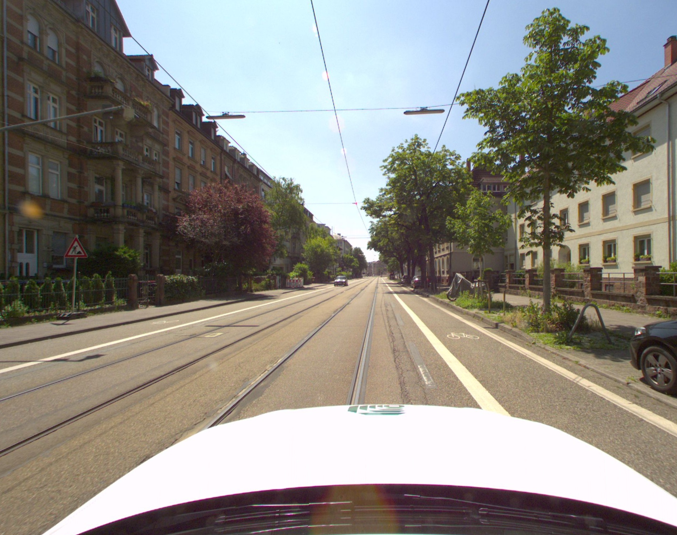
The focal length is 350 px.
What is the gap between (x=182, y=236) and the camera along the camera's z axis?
2634cm

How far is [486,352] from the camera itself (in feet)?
22.0

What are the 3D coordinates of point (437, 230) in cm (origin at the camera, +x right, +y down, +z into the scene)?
(940, -339, 3192)

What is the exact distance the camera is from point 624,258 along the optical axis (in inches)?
755

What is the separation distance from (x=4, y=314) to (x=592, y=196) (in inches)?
1189

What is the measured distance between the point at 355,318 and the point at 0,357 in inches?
340

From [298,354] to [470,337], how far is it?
433cm

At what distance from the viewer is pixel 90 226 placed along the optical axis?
22171mm

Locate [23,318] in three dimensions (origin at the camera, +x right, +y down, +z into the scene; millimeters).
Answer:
(-9920, 1620, 12073)

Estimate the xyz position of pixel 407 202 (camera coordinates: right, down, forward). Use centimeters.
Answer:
(599, -537, 2901)

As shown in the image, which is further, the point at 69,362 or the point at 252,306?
the point at 252,306

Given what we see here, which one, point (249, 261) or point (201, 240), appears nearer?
point (201, 240)

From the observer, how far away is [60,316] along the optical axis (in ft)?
43.0

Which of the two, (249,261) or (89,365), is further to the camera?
(249,261)

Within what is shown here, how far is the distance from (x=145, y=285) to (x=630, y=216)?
27862mm

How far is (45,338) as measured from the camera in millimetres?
9916

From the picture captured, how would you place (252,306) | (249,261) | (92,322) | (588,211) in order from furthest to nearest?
(249,261), (588,211), (252,306), (92,322)

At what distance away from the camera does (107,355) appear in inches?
283

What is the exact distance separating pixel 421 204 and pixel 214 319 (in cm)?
2032

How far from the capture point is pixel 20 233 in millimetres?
19773

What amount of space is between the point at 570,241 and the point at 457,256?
15.2m

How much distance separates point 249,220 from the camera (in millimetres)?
26875

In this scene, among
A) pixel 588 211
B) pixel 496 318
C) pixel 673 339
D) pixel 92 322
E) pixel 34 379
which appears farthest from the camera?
pixel 588 211
